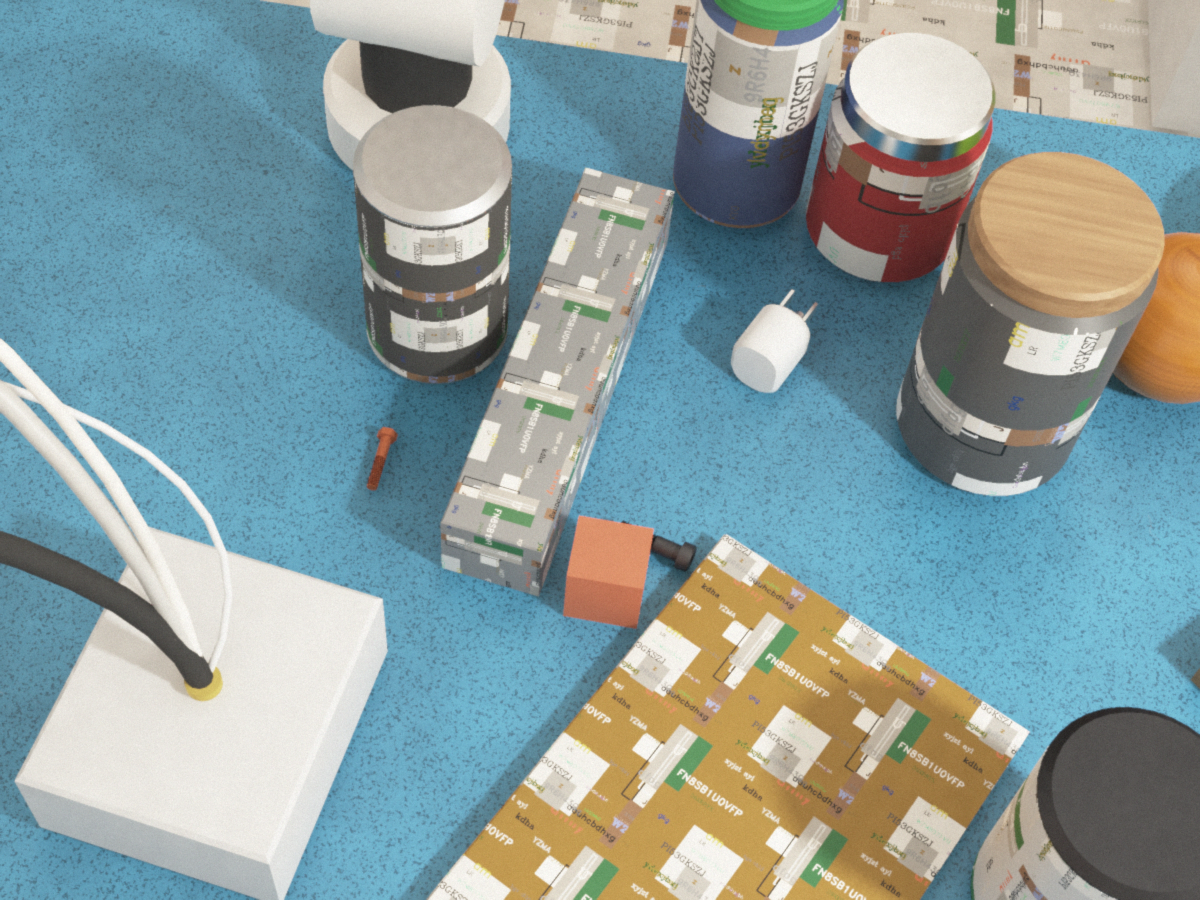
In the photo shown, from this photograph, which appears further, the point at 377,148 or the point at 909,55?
the point at 909,55

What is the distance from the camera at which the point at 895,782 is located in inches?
28.95

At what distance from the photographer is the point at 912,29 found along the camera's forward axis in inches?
83.89

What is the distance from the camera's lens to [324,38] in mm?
952

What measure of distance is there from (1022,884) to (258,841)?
279mm

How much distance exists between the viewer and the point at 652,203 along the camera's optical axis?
0.852 meters

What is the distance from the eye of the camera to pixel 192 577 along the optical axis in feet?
2.366

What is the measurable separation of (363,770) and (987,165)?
1.472 feet

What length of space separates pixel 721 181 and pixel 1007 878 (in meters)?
0.359

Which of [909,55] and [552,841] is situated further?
[909,55]

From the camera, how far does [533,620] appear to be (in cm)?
77.7

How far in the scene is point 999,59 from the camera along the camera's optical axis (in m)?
2.113

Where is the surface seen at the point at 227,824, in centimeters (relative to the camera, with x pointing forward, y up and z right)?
(66.8, -13.8, -13.7)

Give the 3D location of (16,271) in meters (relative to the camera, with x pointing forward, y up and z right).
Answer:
(0.860, 0.085, -0.276)

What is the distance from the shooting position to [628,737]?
2.425 ft

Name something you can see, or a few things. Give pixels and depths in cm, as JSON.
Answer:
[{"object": "jar", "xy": [1028, 321], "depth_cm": 71.5}, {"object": "block", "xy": [607, 572], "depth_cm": 75.0}]

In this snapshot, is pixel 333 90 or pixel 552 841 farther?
pixel 333 90

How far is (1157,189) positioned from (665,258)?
260 millimetres
